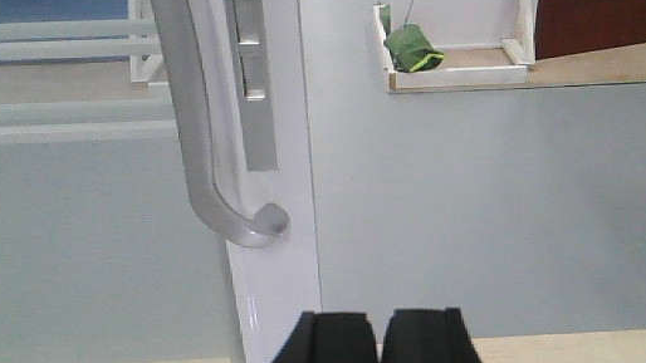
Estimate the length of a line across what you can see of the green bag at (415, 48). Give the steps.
Real size ~ 17.8 cm
Edges: (393, 60), (429, 42)
Size in pixels = sqrt((429 - 393)**2 + (60 - 42)**2) = 40 px
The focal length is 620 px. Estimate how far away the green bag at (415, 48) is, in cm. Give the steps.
Distance = focal length * real size / size in pixels = 620 * 17.8 / 40 = 275.9 cm
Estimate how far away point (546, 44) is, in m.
2.939
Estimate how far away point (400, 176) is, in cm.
207.1
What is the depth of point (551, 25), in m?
2.897
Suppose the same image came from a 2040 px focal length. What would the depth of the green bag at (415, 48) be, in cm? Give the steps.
Distance = focal length * real size / size in pixels = 2040 * 17.8 / 40 = 907.8 cm
